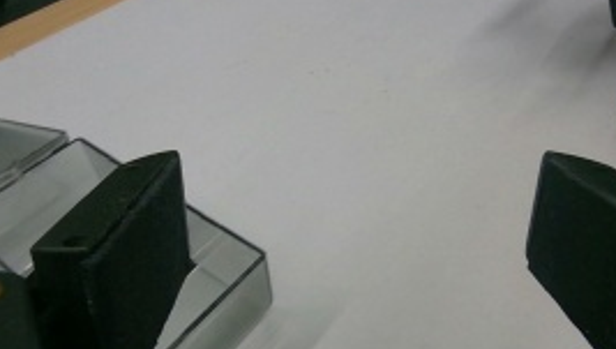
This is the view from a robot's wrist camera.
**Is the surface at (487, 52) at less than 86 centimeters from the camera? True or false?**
True

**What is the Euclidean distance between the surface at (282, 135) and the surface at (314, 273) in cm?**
~10.8 centimeters

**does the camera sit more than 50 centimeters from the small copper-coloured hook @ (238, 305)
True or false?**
Not in frame

